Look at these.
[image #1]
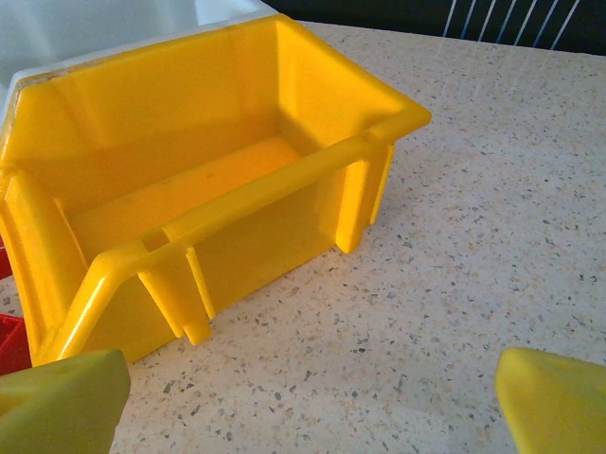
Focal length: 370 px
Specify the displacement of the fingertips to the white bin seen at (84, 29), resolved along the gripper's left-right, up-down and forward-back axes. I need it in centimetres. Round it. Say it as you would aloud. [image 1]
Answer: Sixteen centimetres to the left, eight centimetres up and twenty-two centimetres forward
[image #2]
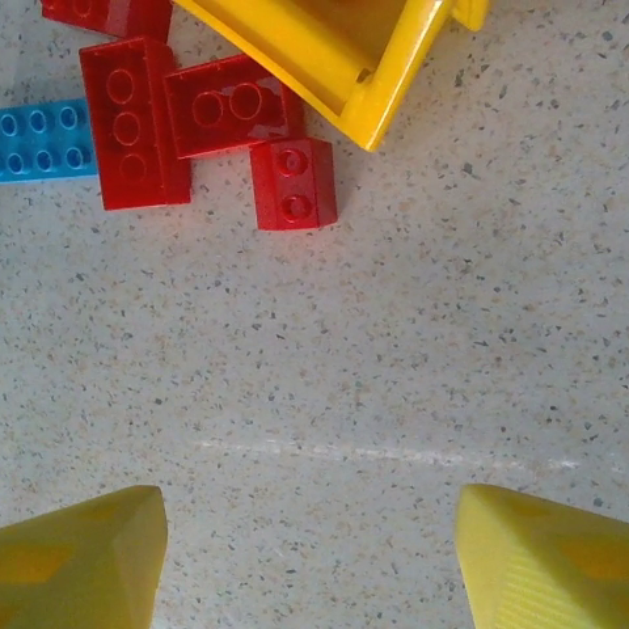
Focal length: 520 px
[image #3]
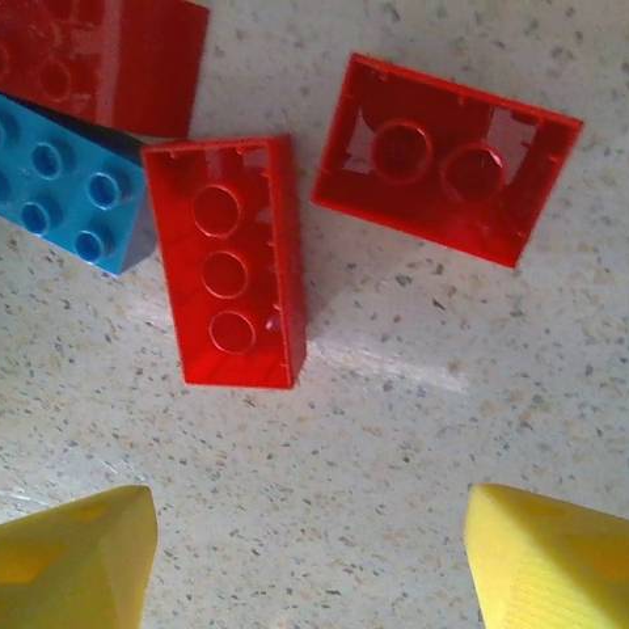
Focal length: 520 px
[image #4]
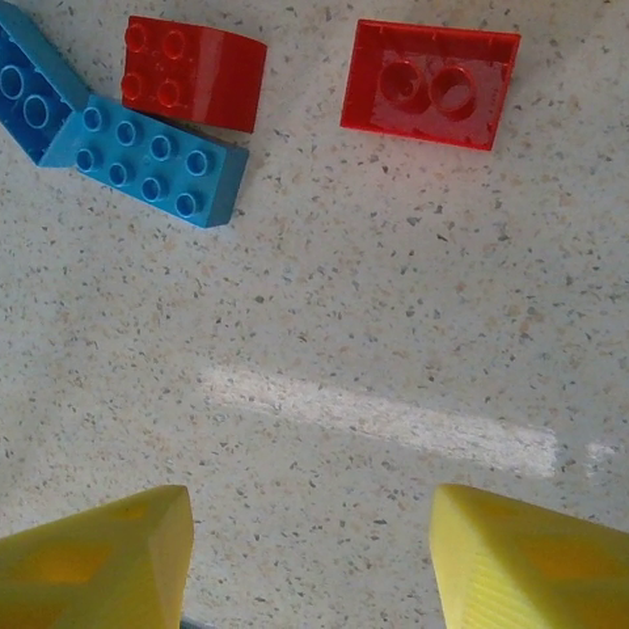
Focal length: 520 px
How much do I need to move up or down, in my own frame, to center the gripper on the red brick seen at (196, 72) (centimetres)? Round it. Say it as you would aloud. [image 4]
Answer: Seven centimetres up
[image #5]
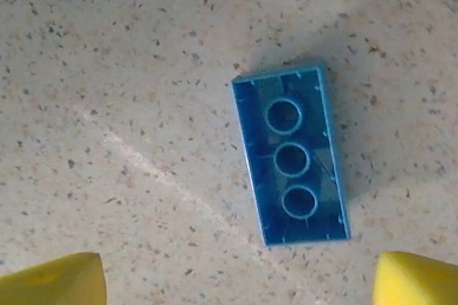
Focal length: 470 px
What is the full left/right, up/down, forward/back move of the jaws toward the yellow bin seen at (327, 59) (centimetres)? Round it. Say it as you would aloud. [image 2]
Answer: One centimetre to the right, seven centimetres up and eleven centimetres forward
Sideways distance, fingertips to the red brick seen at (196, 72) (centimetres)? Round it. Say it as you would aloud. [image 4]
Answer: Four centimetres to the left
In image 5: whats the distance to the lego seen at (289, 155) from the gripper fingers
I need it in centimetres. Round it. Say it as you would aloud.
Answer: Eight centimetres
